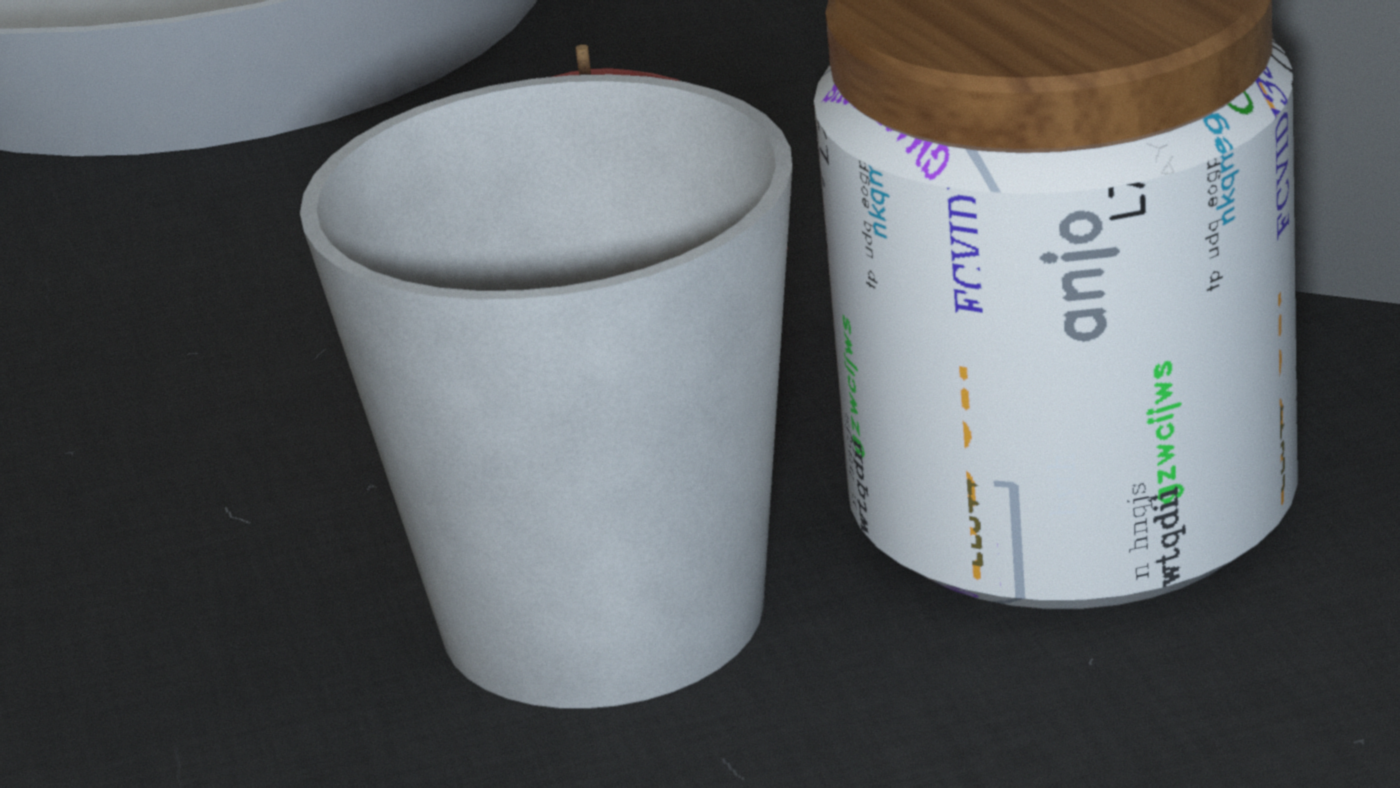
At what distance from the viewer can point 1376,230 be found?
0.755 m

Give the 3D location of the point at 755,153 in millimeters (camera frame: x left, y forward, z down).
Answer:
(-10, 652, -45)

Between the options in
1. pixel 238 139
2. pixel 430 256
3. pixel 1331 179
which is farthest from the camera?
pixel 238 139

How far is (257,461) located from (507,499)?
5.33 inches

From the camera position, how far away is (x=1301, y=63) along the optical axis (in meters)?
0.743

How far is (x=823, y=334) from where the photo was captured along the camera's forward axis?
774 millimetres

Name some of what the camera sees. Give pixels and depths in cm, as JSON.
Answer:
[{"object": "cup", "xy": [577, 399], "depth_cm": 61.3}]

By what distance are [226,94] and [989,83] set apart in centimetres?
30.8

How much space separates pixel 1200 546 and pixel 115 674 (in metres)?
0.211

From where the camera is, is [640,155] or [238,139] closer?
[640,155]

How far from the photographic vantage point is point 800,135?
863 millimetres

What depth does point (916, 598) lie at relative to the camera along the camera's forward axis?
68.0 centimetres

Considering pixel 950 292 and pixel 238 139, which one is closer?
pixel 950 292

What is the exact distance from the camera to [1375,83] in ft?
2.421

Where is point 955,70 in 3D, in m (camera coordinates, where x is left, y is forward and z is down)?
(-0.045, 0.621, -0.057)

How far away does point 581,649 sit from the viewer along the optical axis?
649mm

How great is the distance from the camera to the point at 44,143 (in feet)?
2.922

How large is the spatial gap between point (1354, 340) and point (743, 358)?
179 millimetres
